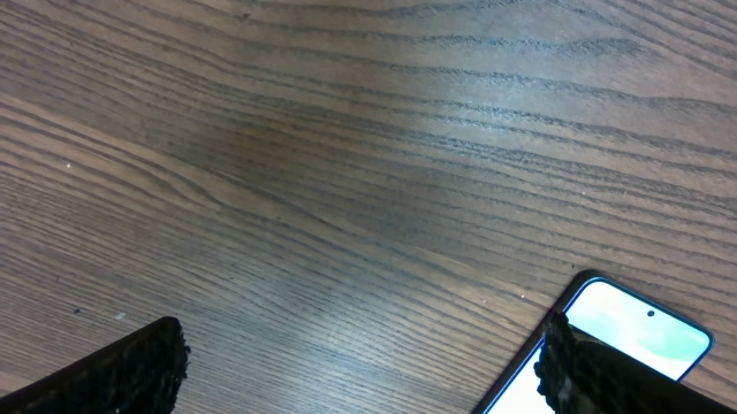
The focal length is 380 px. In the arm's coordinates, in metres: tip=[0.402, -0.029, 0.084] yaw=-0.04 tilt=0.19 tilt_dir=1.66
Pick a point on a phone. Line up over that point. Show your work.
Phone: pixel (663, 339)
Spot straight below the gripper: (373, 229)
Offset right in the picture ~ 0.145 m
Offset up in the picture ~ -0.052 m
Picture right, in the arm's axes = (cos(yaw), sin(yaw)) = (cos(-0.04), sin(-0.04)) = (0.999, -0.040)
Picture up, in the arm's axes = (-sin(yaw), cos(yaw)) = (0.040, 0.999)
Move = offset right * picture right + offset up * picture up = 0.145 * (0.999, -0.040) + (-0.052) * (0.040, 0.999) = (0.143, -0.058) m
Target = tip + move = (0.402, -0.029) + (0.143, -0.058) = (0.545, -0.087) m
Distance to move = sqrt(0.143**2 + (-0.058)**2) = 0.154 m
Lined up before the move (within 0.02 m)? 0.154 >= 0.02, so no
